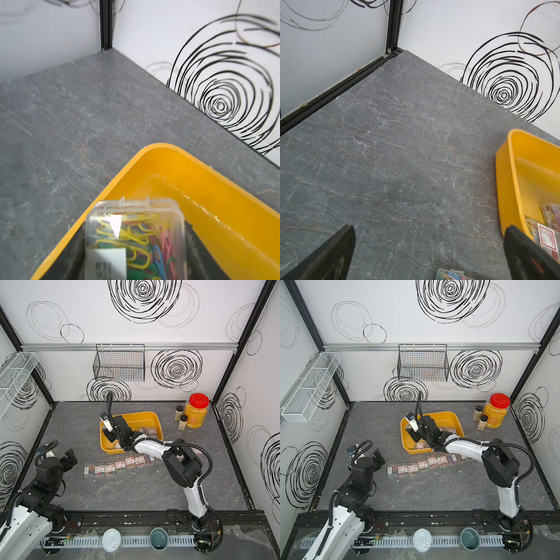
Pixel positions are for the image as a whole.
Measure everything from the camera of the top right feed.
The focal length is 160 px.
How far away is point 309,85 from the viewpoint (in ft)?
1.189

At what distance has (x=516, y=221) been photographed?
0.760 feet

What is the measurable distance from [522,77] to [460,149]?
0.349 metres

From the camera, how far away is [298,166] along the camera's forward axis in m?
0.250

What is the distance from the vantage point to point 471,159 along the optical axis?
353mm

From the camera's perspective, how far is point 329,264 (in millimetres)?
74

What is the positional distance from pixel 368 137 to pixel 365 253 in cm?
17.9

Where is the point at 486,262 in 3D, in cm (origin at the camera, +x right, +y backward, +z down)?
(10.7, -24.0, 18.3)

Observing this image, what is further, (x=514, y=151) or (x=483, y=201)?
(x=514, y=151)

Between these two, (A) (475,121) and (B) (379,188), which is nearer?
(B) (379,188)

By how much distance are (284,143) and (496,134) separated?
465 mm

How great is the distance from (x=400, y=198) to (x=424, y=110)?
0.724 ft

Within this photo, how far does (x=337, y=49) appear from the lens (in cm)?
38.6

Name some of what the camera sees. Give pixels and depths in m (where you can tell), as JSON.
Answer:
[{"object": "end case", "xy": [449, 275]}, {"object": "yellow storage box", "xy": [530, 174], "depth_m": 0.368}]

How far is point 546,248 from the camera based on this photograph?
0.820 ft

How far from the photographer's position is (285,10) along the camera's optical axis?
0.265 m

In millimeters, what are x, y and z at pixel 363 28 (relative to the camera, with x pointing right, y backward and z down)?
(-149, -431, -277)

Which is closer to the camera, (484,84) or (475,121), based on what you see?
(475,121)
